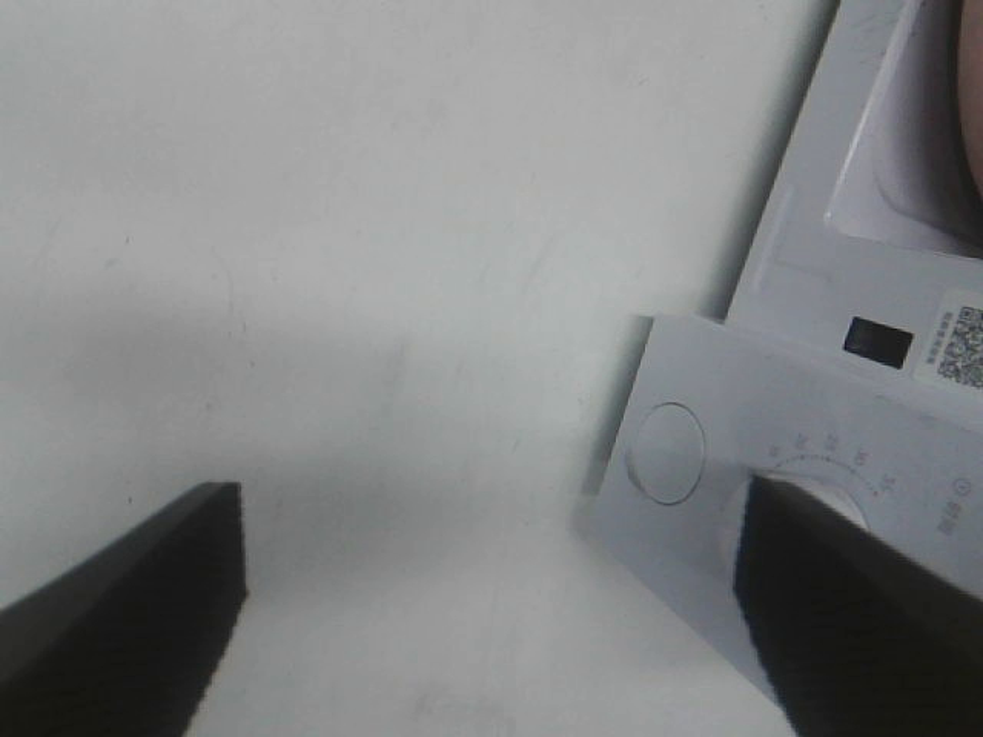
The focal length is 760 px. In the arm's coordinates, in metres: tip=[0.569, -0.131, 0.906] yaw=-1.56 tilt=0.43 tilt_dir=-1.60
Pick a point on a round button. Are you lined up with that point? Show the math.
Round button: pixel (668, 452)
Spot straight below the gripper: (289, 277)
Gap right in the picture ≈ 0.121 m
Gap up in the picture ≈ -0.066 m
Picture right, in the arm's axes = (cos(yaw), sin(yaw)) = (cos(-1.56), sin(-1.56)) = (0.011, -1.000)
Picture up, in the arm's axes = (-sin(yaw), cos(yaw)) = (1.000, 0.011)
Move = gap right × picture right + gap up × picture up = 0.121 × (0.011, -1.000) + (-0.066) × (1.000, 0.011) = (-0.065, -0.122) m
Goal = tip + move = (0.569, -0.131) + (-0.065, -0.122) = (0.504, -0.253) m
Distance to move = √((-0.065)² + (-0.122)²) = 0.138 m
Lined up (within 0.02 m)? 0.138 ≥ 0.02, so no
